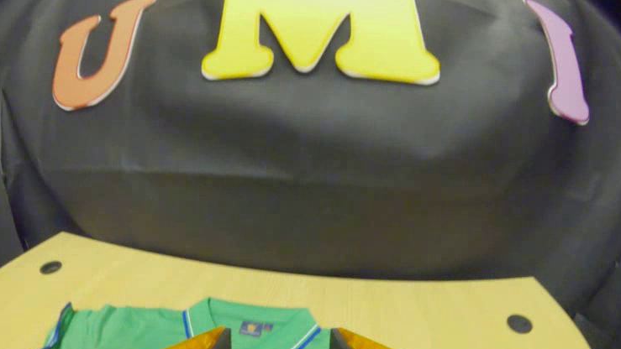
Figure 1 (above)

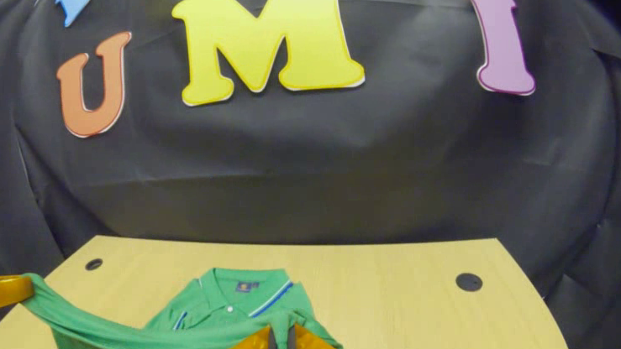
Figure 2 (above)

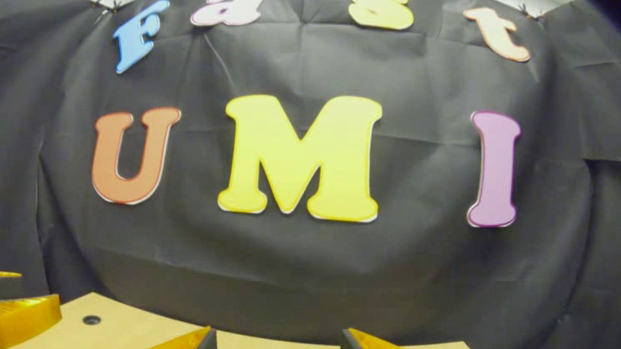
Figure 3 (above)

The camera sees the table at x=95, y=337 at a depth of 34 cm.
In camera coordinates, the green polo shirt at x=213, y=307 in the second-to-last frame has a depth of 36 cm.
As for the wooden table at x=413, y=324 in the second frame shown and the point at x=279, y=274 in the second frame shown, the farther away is the point at x=279, y=274 in the second frame shown.
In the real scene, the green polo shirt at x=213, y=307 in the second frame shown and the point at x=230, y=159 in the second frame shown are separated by 32 cm, point to point.
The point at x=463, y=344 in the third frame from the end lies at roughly 25 cm from the camera.
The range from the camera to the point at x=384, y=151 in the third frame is 57 cm.
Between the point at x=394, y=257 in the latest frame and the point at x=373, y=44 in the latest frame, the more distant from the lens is the point at x=373, y=44 in the latest frame.
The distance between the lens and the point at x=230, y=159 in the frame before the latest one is 52 cm.
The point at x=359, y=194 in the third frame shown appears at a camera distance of 56 cm.
